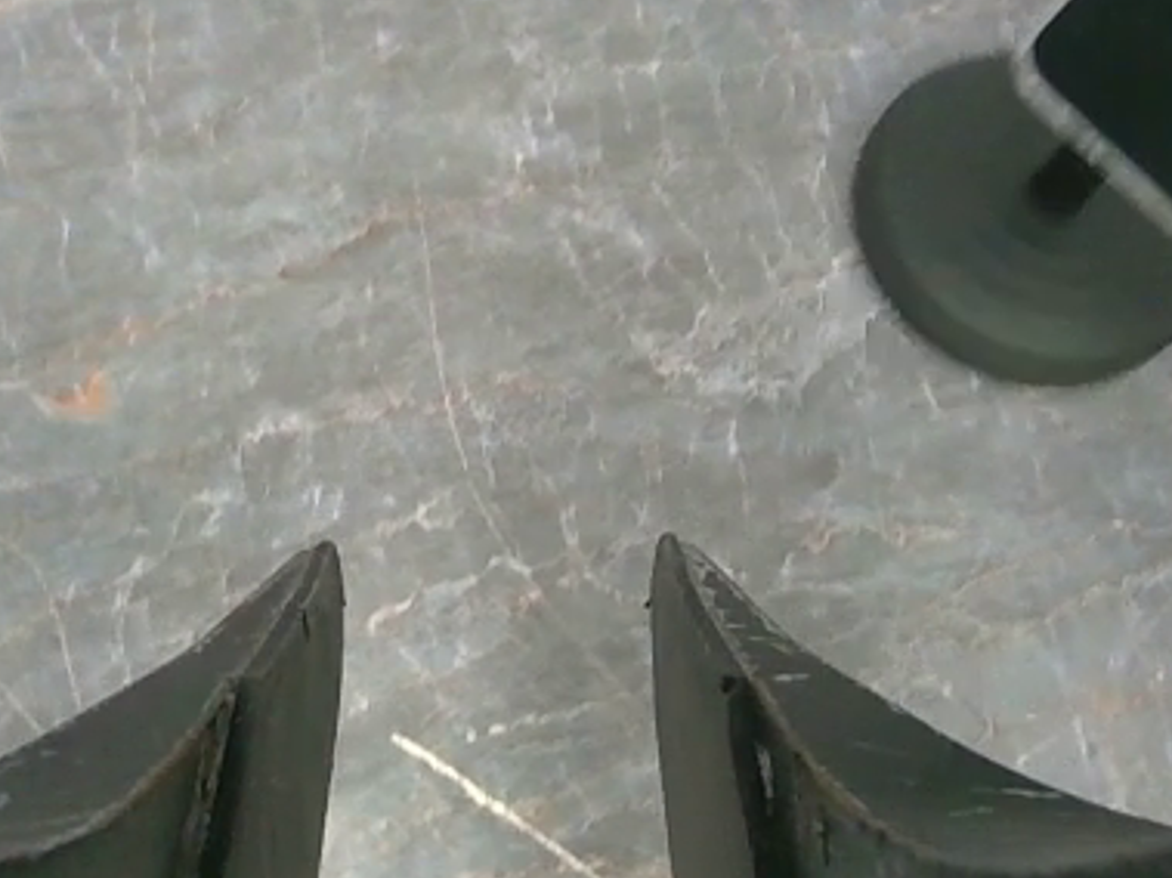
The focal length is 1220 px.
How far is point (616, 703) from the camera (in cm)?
33.2
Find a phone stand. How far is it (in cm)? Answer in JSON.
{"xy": [1012, 258], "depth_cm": 36.6}
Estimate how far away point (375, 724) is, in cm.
32.7
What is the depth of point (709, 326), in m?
0.368
